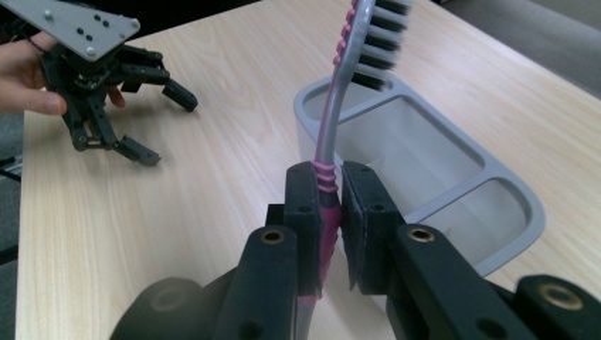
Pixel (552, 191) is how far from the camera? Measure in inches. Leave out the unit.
11.0
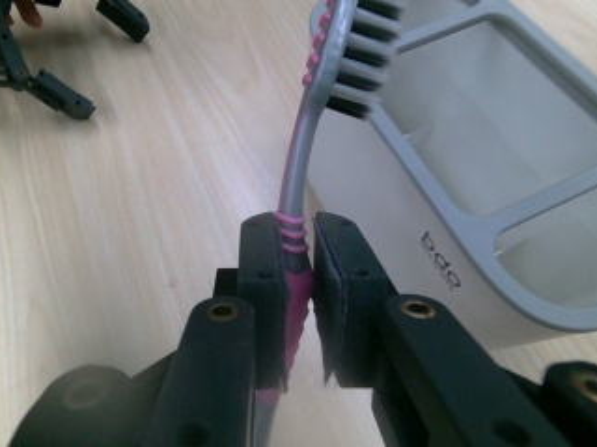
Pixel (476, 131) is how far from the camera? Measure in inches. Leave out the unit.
8.2
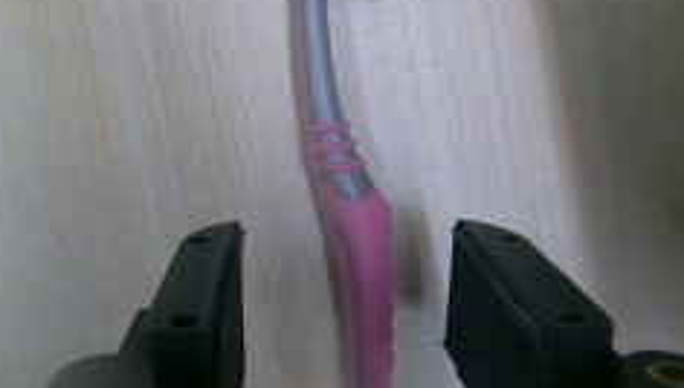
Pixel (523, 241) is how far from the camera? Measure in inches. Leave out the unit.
3.6
